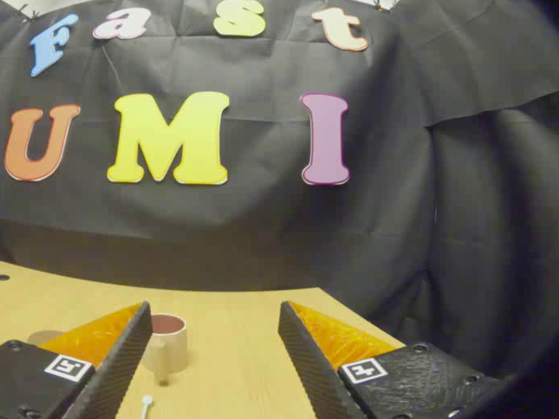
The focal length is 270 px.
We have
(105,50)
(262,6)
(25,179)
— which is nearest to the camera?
(25,179)

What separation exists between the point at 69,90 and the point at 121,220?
1.815 feet

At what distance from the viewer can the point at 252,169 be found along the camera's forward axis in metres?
0.718

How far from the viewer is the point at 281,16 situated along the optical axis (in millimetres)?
768

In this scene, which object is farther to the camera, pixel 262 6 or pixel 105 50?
pixel 262 6

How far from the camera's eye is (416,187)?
0.806 meters

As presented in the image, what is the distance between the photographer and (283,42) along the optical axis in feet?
2.502

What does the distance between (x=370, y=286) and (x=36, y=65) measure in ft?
5.105

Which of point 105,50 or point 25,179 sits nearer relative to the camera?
point 25,179

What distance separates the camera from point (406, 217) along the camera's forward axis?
0.811 m

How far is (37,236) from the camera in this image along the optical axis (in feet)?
1.746

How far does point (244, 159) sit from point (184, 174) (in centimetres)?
17.7

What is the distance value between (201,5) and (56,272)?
4.090 ft

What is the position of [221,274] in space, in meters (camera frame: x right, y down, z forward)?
(-0.162, 0.216, 0.724)

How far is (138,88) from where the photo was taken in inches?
25.17

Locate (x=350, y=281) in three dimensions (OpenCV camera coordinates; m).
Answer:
(0.243, 0.266, 0.808)

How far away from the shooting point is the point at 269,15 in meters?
0.757

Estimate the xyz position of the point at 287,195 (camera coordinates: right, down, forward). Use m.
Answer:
(0.023, -0.045, 0.736)

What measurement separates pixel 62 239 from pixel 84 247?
0.079 m

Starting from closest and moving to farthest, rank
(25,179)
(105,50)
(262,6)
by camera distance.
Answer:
(25,179) → (105,50) → (262,6)

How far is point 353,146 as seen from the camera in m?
0.763

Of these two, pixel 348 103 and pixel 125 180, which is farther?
pixel 348 103

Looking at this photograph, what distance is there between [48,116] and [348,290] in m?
1.203
